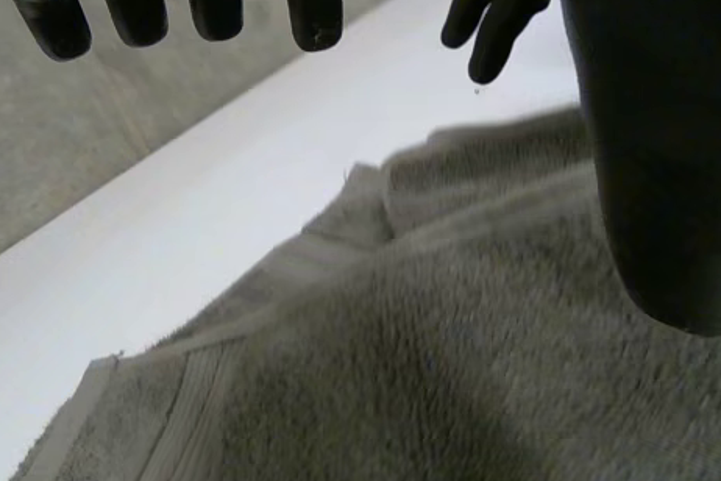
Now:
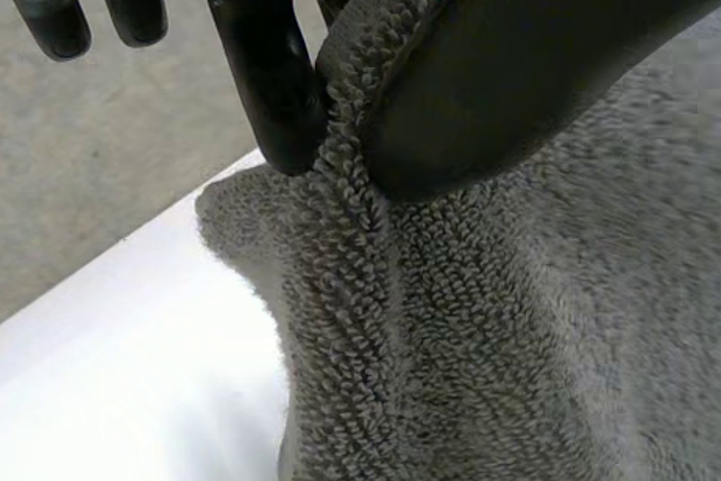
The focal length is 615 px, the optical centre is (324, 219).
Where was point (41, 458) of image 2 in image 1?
out of view
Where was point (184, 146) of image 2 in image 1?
[28, 176]
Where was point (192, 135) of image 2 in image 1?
[38, 163]
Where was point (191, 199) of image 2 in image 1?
[36, 237]
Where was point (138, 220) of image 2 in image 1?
out of view
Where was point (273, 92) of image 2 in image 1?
moved
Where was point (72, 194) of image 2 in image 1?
out of view
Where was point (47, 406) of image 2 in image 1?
out of view
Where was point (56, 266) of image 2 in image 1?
out of view
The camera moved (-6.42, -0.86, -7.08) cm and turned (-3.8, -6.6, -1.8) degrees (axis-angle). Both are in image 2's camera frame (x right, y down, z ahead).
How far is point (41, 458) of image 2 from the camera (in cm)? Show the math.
Same point in image 1: out of view, so can't triangulate
Estimated depth ~ 44.0 cm
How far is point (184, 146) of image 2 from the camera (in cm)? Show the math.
Same point in image 1: (28, 176)
Lens distortion: small
Without the rotation = (28, 176) rotated by (3.8, 6.6, 1.8) degrees = (111, 130)
Disparity in x = 111 - 184 = -73 px
Pixels from centre = 111 - 324 = -213 px
Depth = (focal length * move right - pixels from centre * move ahead) / disparity = (615 * (-6.42) - (-213) * (-7.08)) / (-73) = (-3948.3 - 1508.04) / (-73) = -5456.34 / (-73) = 74.7 cm
